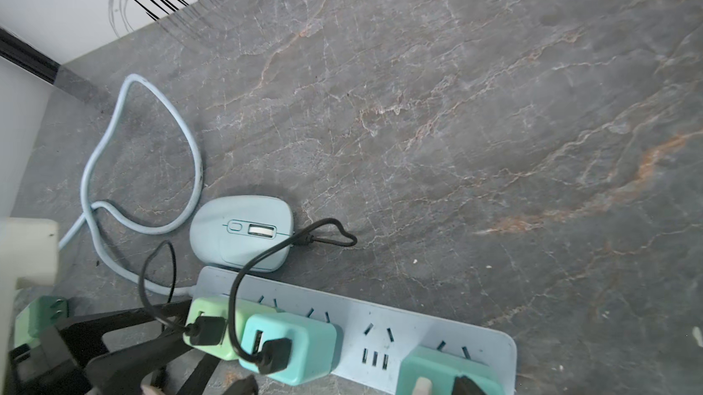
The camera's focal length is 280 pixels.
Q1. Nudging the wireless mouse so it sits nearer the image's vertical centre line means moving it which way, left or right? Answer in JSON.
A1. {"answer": "right"}

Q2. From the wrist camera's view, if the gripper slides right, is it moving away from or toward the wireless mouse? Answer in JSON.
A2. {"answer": "away from"}

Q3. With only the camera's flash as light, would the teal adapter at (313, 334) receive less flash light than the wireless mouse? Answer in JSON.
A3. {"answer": "no"}

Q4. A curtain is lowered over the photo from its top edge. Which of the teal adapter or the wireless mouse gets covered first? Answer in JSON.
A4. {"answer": "the wireless mouse"}

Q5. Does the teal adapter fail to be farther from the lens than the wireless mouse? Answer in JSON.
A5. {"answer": "yes"}

